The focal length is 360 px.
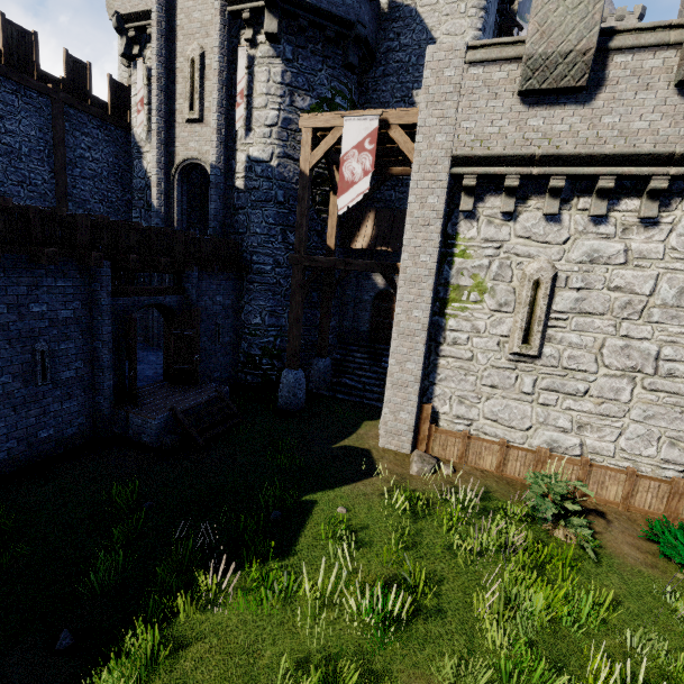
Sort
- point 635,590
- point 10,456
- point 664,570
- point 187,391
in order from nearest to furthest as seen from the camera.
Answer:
point 635,590, point 664,570, point 10,456, point 187,391

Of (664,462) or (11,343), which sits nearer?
(11,343)

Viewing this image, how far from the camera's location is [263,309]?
14.8 m

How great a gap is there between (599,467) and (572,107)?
28.7 feet

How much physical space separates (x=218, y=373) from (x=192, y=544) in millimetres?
8420

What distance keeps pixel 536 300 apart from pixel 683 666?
7079 millimetres

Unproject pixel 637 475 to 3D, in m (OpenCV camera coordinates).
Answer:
(7.41, 3.34, 8.93)

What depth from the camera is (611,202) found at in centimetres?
841

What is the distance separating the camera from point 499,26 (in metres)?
19.8

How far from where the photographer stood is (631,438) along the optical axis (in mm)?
8988

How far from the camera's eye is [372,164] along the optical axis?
10.6 metres

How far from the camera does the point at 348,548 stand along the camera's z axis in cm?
679

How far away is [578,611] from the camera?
612 centimetres

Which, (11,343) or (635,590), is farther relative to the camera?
(11,343)

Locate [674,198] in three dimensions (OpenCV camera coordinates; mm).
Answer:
(7540, -3261, 7988)

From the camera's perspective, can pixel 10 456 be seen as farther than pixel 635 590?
Yes

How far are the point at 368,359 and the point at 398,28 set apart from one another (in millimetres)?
14129

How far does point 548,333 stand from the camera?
30.5ft

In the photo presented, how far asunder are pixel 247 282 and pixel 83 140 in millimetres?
8991

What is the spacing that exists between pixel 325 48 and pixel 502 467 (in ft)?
51.8

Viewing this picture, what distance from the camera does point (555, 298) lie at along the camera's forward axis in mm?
9115

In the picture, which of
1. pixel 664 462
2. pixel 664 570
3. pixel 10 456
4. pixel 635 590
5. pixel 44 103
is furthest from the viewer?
pixel 44 103

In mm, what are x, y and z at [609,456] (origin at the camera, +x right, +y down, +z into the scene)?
(6926, 2957, 9226)
